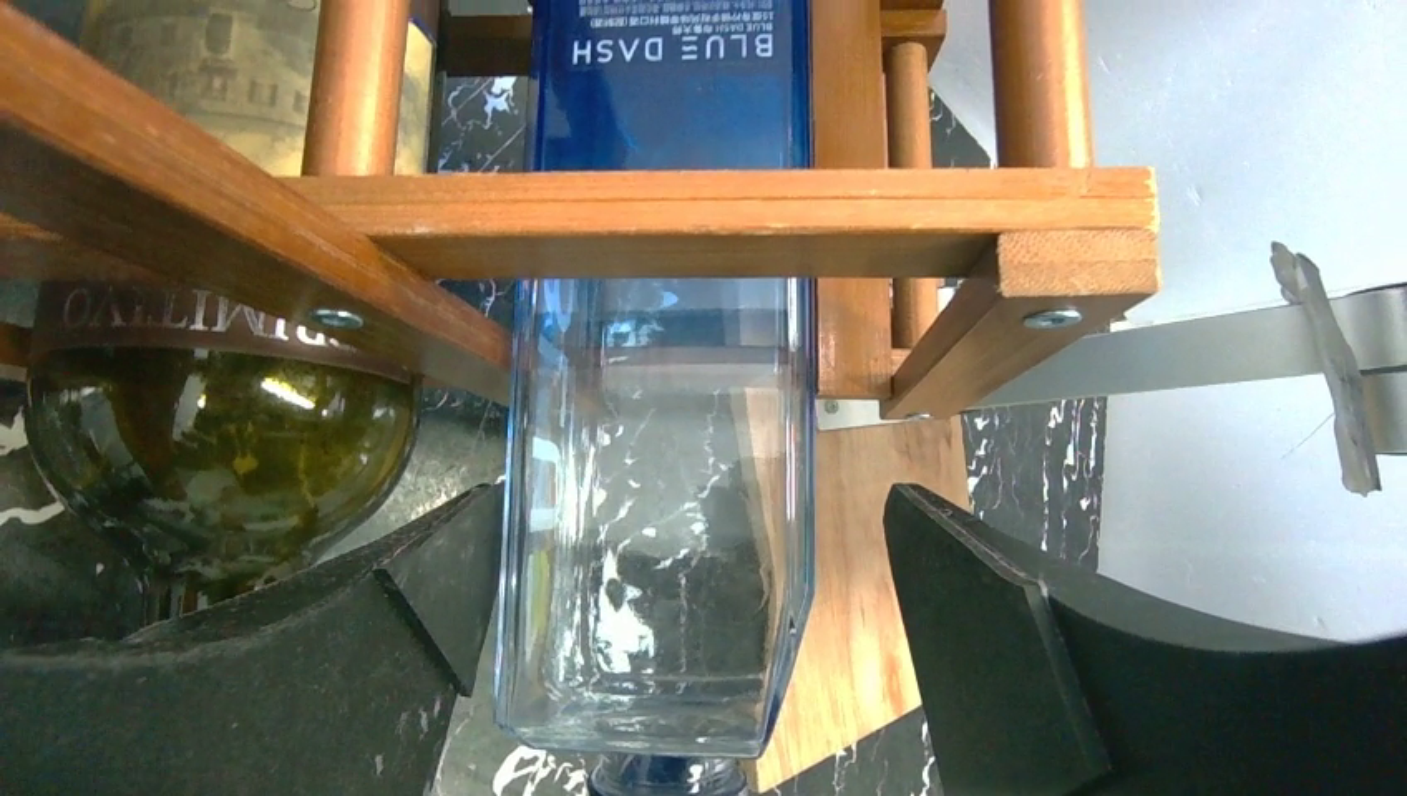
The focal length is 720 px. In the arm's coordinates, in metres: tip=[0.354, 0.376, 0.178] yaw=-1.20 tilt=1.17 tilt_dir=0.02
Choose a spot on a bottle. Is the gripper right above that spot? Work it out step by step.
Bottle: at (221, 427)
Going straight down, the gripper lands at: (695, 497)
Offset right in the picture ≈ -0.079 m
Offset up in the picture ≈ 0.015 m
Picture right, in the arm's axes = (cos(yaw), sin(yaw)) = (cos(-1.20), sin(-1.20)) = (0.362, -0.932)
Picture up, in the arm's axes = (-sin(yaw), cos(yaw)) = (0.932, 0.362)
Move = offset right × picture right + offset up × picture up = -0.079 × (0.362, -0.932) + 0.015 × (0.932, 0.362) = (-0.015, 0.079) m
Goal = tip + move = (0.354, 0.376) + (-0.015, 0.079) = (0.339, 0.455) m
Distance to move = √((-0.015)² + 0.079²) = 0.080 m
Lined up (within 0.02 m)? 0.080 ≥ 0.02, so no
